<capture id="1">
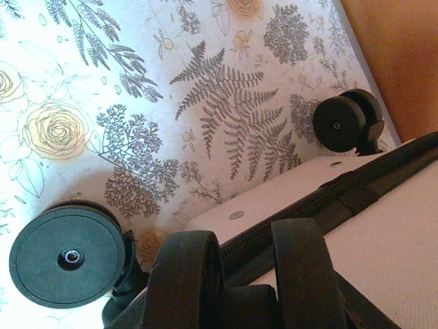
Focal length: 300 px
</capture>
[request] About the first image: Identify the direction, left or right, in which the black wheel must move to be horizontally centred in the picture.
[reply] left
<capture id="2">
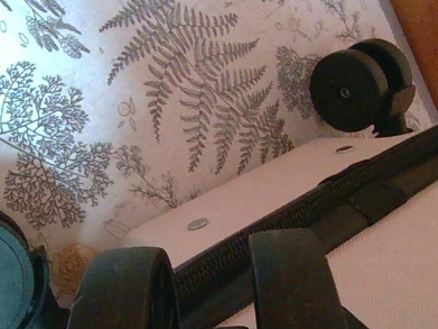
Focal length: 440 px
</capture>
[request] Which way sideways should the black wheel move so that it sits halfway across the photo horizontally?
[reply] left
